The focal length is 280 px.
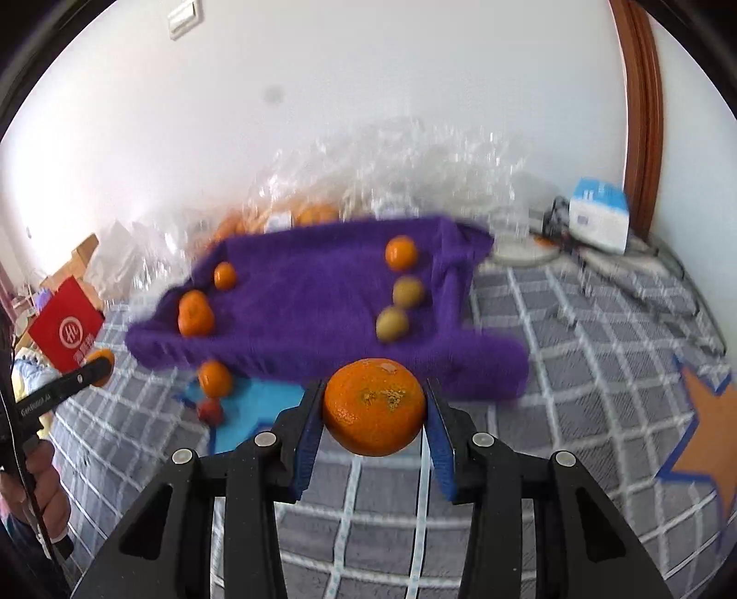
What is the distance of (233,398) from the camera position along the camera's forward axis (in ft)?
0.682

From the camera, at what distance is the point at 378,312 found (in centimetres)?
24.9

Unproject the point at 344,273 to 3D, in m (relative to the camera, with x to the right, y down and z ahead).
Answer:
(-0.032, -0.044, 0.305)

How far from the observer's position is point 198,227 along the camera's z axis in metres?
0.403

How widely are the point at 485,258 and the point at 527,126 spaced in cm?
27.3

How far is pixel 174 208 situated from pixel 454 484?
741mm

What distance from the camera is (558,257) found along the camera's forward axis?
0.270 m

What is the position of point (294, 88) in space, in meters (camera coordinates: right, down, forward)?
(-0.132, -0.372, 0.345)

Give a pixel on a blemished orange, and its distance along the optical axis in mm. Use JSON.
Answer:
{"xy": [374, 407], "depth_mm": 93}

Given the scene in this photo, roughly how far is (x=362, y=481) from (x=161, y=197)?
2.397 feet

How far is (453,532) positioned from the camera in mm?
115

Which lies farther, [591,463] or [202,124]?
[202,124]

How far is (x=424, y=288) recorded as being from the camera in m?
0.260

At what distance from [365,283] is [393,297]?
0.049 meters

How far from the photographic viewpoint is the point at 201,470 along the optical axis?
6.2cm

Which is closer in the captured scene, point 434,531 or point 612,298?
point 434,531

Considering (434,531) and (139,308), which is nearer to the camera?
(434,531)

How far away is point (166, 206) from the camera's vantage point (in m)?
0.521
